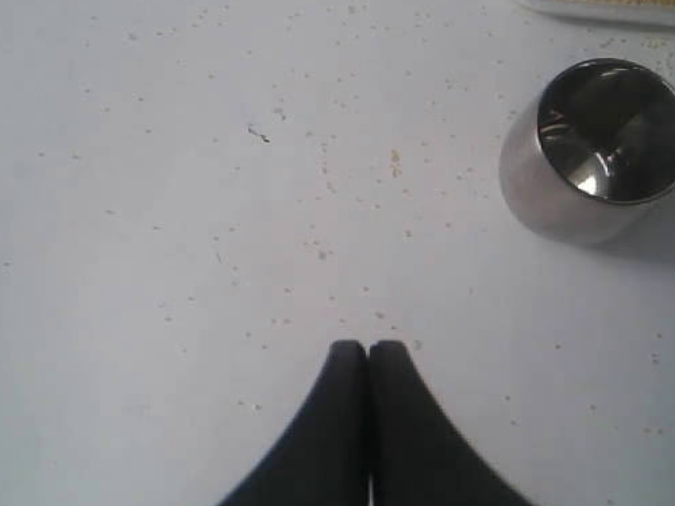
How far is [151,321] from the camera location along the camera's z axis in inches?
12.74

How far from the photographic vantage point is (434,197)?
0.340 m

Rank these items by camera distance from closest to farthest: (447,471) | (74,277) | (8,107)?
1. (447,471)
2. (74,277)
3. (8,107)

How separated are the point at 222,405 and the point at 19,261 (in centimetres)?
12.2

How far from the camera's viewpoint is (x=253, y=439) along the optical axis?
1.015 feet

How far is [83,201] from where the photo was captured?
0.339 m

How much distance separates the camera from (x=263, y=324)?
0.323 metres

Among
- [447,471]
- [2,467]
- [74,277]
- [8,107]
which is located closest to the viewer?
[447,471]

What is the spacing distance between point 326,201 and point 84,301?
0.126 meters

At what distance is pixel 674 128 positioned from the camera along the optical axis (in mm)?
276

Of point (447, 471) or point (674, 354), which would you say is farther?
point (674, 354)

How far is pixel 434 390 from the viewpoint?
31.5 cm

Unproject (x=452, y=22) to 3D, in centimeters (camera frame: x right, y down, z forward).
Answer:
(6.5, -13.0, 36.6)

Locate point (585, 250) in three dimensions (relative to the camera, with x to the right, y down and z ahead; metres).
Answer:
(0.125, -0.001, 0.333)

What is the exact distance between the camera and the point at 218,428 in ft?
1.019

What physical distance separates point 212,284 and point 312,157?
0.083 meters

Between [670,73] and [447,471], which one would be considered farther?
[670,73]

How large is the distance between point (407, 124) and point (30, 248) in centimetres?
19.9

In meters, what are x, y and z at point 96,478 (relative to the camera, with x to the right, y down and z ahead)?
(-0.106, 0.099, 0.305)

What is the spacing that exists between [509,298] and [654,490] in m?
0.104

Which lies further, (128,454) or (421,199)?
(421,199)

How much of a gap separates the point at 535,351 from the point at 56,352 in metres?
0.226

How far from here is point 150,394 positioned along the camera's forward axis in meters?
0.315
